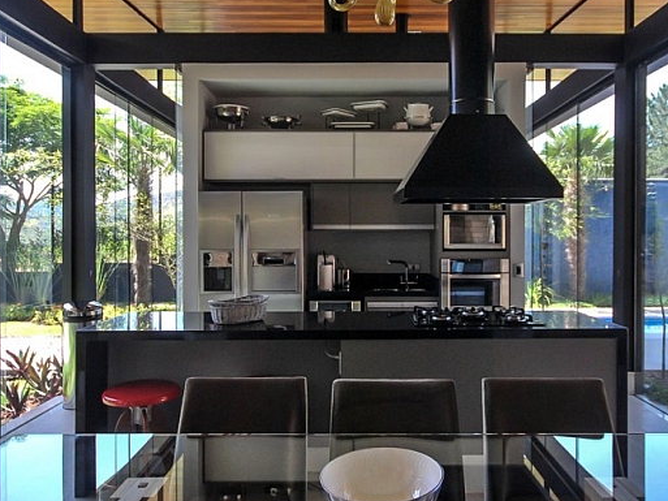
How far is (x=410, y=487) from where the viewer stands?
4.55 feet

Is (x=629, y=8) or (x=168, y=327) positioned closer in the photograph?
(x=168, y=327)

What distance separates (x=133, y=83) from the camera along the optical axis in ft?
17.0

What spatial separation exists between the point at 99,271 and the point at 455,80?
11.9 ft

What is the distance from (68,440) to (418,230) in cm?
387

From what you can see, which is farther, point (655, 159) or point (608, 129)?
point (608, 129)

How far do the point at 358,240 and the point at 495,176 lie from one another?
3.02m

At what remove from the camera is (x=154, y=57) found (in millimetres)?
4496

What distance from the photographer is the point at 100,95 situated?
479cm

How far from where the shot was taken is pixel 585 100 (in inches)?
206

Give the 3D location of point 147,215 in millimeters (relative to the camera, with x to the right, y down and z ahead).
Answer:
(-1916, -377, 5401)

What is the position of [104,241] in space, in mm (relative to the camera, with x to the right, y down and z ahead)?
(-2098, -96, 4831)

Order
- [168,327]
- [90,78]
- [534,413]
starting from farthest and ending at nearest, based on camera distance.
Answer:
[90,78], [168,327], [534,413]

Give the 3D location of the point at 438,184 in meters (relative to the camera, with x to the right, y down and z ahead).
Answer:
(0.51, -0.32, 2.44)

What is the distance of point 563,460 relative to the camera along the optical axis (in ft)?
5.75

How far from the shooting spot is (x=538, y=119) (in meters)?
5.65

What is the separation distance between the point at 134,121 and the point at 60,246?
166 centimetres

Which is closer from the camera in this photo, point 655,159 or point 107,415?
point 107,415

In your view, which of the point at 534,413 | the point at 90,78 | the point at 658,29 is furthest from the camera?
the point at 90,78

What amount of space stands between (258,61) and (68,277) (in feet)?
8.12

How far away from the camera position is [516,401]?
207 centimetres

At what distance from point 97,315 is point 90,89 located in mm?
2112

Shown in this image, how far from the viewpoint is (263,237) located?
474 centimetres
